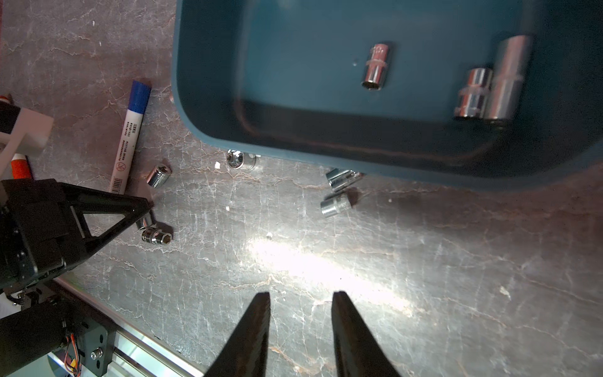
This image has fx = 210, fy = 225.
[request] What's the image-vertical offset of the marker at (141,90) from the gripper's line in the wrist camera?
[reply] 2.8 inches up
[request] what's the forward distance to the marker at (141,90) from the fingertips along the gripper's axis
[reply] 7.7 inches
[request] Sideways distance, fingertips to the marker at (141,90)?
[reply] 7.1 inches to the left
